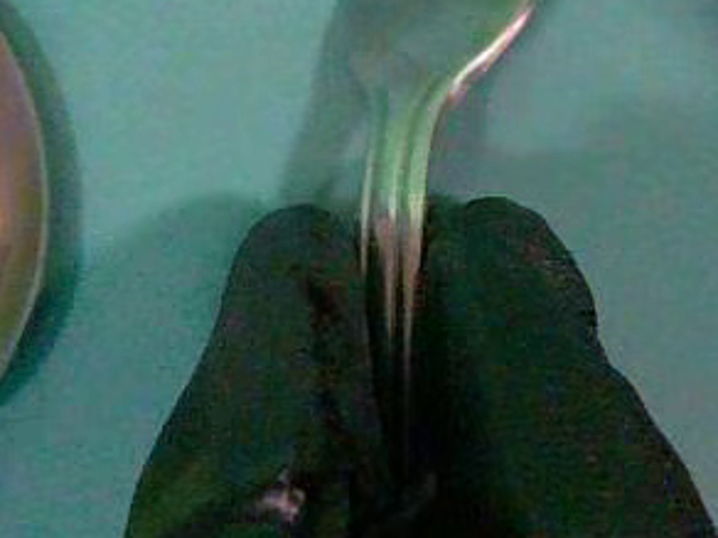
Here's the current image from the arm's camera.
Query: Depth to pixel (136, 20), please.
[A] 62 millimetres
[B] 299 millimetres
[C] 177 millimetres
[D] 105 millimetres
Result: [D] 105 millimetres
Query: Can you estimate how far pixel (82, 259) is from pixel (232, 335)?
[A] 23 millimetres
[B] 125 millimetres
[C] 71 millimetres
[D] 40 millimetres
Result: [D] 40 millimetres
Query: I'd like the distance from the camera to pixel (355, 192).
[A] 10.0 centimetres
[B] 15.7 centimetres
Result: [A] 10.0 centimetres
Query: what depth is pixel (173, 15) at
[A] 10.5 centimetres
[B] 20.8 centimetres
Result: [A] 10.5 centimetres
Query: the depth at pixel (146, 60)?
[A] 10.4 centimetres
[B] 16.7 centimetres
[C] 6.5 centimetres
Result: [A] 10.4 centimetres
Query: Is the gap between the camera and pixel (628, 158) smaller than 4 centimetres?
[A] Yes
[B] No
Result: [B] No
